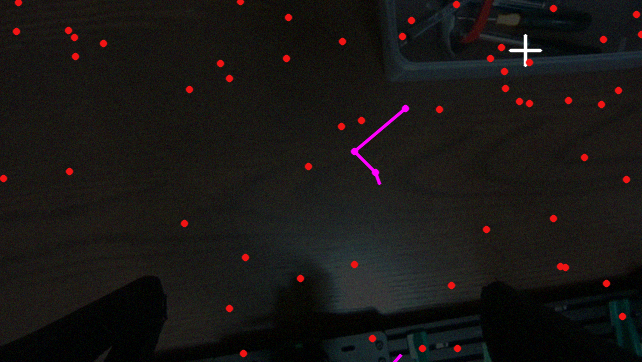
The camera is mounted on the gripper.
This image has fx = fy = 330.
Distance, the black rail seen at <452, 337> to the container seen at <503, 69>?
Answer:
290 mm.
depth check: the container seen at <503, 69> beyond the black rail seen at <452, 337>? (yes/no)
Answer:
No.
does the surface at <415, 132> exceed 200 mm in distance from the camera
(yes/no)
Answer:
Yes.
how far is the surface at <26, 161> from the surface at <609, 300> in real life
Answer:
698 mm.
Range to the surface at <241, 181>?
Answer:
382 mm.
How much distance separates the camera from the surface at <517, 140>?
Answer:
379 mm.
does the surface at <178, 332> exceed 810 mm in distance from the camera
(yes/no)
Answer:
No.
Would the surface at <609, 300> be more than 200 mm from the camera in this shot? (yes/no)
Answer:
Yes.
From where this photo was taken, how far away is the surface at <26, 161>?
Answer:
381 mm.
